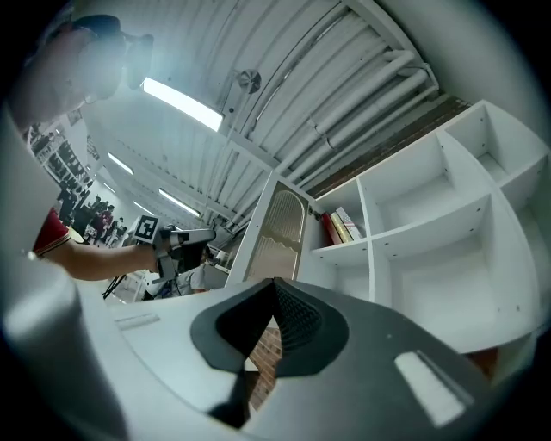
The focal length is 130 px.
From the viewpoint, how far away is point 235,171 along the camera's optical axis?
6.919ft

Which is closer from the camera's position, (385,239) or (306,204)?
(385,239)

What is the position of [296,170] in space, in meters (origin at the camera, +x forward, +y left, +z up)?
(1.342, -0.219, 0.483)

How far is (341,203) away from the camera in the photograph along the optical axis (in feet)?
2.282

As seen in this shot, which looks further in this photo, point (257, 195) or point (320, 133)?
point (257, 195)

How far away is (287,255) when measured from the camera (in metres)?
0.514

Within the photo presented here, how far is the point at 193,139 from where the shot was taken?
66.94 inches

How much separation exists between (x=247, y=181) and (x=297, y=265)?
1.999 m

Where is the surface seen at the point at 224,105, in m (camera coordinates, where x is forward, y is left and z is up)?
(1.193, 0.609, 1.299)

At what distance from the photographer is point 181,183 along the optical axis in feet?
8.912

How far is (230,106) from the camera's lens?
1.209 meters

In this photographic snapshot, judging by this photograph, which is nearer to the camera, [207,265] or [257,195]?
[257,195]

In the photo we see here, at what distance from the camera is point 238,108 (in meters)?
1.217

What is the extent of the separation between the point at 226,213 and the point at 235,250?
0.956 m

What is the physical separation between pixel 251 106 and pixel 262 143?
48.0 centimetres

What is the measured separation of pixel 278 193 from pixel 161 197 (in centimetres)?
505.3

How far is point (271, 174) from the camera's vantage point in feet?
2.091

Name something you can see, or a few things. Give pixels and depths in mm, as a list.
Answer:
- door [280, 225]: 551 mm
